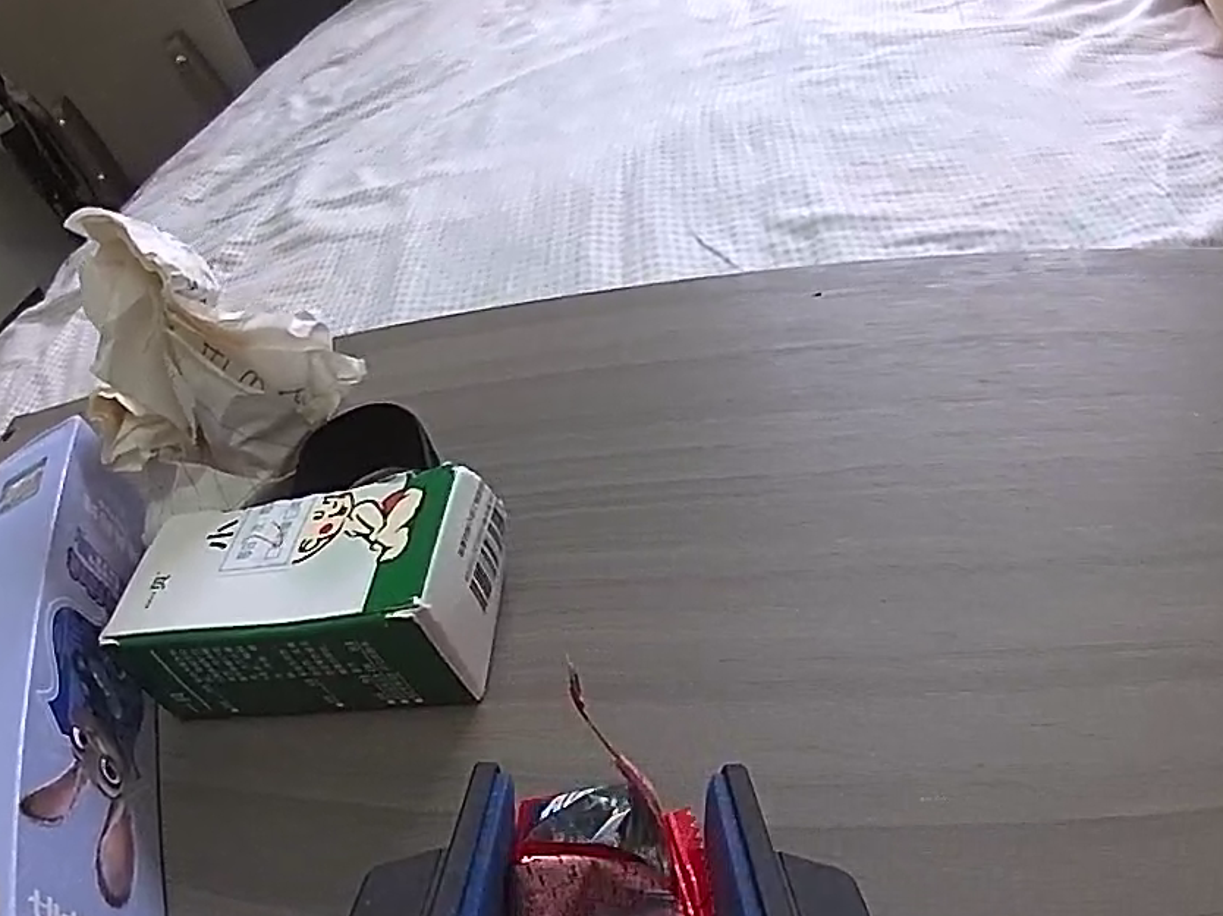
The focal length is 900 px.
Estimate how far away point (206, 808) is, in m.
0.17
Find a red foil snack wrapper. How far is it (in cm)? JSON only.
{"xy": [604, 863], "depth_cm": 10.8}
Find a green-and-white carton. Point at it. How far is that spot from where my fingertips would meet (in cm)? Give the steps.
Where the fingertips would meet: at (617, 812), depth ≈ 12.9 cm
Green-and-white carton: at (360, 598), depth ≈ 15.2 cm
Ahead = object depth − fingertip depth = 15.2 − 12.9 = 2.3 cm
Right of the fingertips ≈ -4.4 cm
Down from the fingertips ≈ -3.1 cm
Distance = √(ahead² + right² + down²) = √(2.3² + (-4.4)² + (-3.1)²) = 5.9 cm
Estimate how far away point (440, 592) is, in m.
0.15
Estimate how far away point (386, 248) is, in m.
0.51
